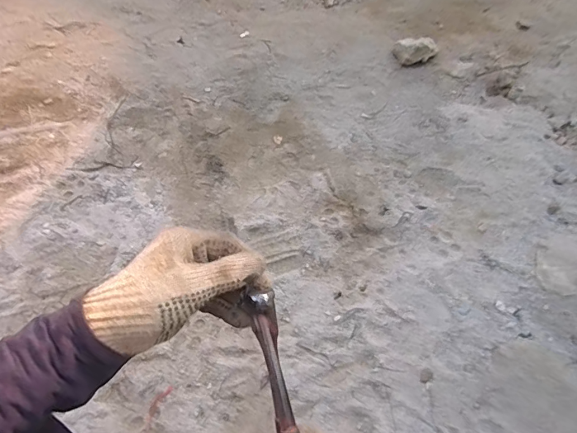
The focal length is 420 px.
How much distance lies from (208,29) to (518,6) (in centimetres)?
88.0

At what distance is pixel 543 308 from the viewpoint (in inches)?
27.29

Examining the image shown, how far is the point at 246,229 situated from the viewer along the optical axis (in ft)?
2.637

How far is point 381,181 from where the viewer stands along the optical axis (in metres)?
0.873

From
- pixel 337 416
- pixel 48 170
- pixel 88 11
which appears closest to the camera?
pixel 337 416

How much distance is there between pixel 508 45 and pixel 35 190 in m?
1.186

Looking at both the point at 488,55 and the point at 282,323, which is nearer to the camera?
the point at 282,323

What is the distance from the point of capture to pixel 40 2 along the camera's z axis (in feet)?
3.821

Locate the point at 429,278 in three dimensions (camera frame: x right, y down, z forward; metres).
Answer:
(0.255, 0.112, 0.756)

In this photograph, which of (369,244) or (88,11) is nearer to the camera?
(369,244)

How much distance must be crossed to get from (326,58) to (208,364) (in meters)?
0.804

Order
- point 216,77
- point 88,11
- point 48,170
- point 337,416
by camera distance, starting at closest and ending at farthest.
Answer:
point 337,416
point 48,170
point 216,77
point 88,11

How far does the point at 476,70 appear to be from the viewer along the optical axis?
103.7 centimetres

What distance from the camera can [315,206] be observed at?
843 millimetres

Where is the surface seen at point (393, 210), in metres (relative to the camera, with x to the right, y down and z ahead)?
(0.210, -0.013, 0.834)

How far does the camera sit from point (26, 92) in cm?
98.8

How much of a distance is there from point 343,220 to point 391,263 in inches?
4.90

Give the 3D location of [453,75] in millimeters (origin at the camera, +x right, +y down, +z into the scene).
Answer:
(406, -347, 1030)

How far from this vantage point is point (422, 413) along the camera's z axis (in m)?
0.649

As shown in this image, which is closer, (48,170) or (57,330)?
(57,330)

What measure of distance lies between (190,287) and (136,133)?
0.740 metres

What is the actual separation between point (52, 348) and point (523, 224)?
808mm

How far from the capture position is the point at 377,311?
73.3cm
